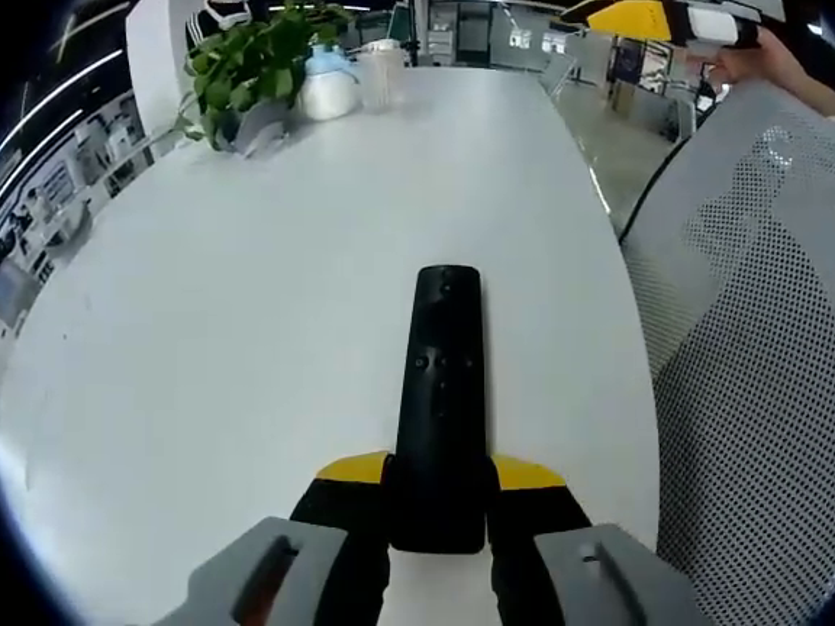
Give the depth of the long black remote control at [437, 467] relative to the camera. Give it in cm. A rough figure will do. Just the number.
10
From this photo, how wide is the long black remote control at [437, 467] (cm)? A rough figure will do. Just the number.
4
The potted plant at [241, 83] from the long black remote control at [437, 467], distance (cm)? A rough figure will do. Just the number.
60
